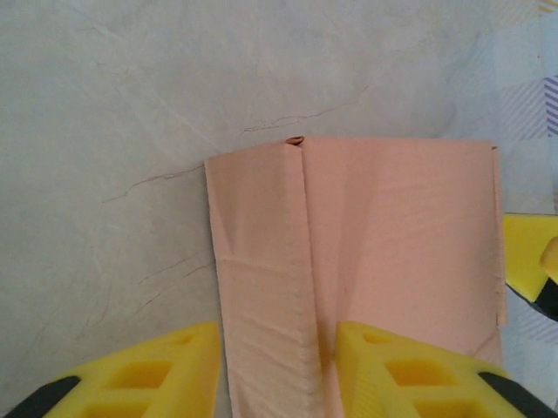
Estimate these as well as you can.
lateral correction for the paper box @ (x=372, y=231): 30 millimeters right
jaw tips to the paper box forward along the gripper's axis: 26 millimeters
